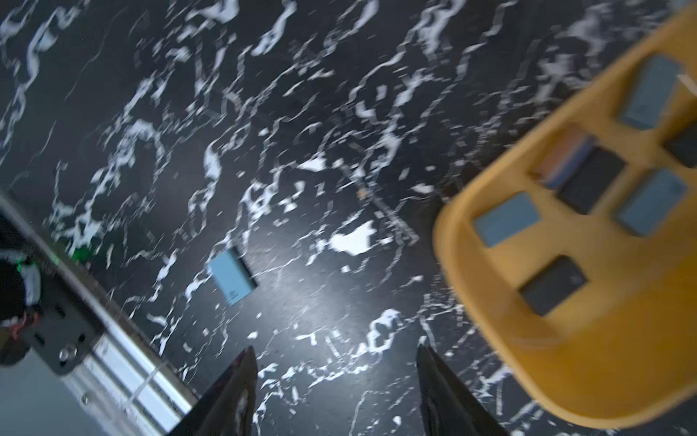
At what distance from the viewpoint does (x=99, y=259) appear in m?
0.253

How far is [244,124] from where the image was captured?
22.7 cm

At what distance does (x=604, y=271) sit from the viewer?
19.6 cm

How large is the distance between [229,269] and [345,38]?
0.218 m

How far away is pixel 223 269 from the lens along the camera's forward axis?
22.7 cm

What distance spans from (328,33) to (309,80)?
4.0 centimetres

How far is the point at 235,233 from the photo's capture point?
0.234 meters

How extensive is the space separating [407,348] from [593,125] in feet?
0.741

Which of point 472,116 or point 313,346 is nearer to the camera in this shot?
point 472,116

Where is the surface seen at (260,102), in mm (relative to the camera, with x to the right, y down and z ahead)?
(-71, -100, 224)

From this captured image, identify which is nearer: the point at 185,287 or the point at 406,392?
the point at 406,392

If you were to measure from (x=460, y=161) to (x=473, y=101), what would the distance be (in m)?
0.046

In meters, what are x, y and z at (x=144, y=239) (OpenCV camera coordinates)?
(-0.195, 0.018, 0.246)

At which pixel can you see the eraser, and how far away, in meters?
(232, 278), 0.227 meters

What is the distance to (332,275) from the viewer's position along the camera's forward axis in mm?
225

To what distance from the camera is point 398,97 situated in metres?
0.210

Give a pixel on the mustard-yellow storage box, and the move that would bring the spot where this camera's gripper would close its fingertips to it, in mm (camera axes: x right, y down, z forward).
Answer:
(618, 340), offset (203, 30, 82)

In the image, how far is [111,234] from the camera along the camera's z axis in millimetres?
250

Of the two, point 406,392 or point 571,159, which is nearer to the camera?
point 571,159
